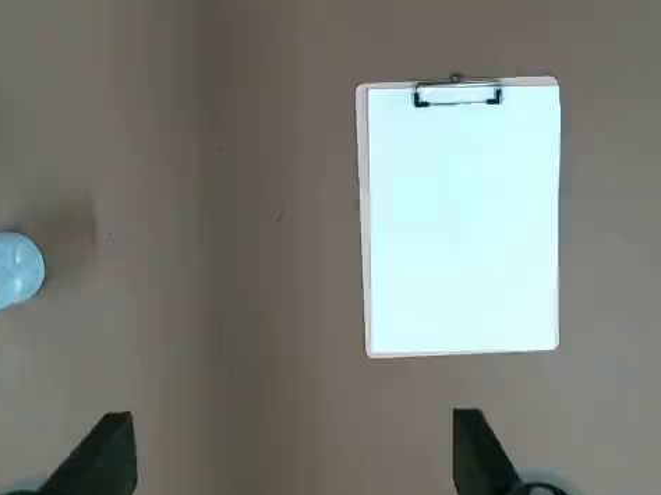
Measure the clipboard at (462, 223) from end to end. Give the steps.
True size ≈ 30.5 cm
Endpoints: (457, 82), (467, 353)
Size in the image = √((467 - 457)² + (353 - 82)²) = 271 px
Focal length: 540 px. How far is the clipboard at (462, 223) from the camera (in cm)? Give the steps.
Distance from the camera = focal length · true size / size in the image = 540 · 30.5 / 271 = 60.8 cm
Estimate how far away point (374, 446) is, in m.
0.631
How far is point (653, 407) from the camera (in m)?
0.624
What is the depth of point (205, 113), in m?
0.595
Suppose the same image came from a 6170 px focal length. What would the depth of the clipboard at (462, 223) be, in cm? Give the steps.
Distance from the camera = focal length · true size / size in the image = 6170 · 30.5 / 271 = 694.4 cm
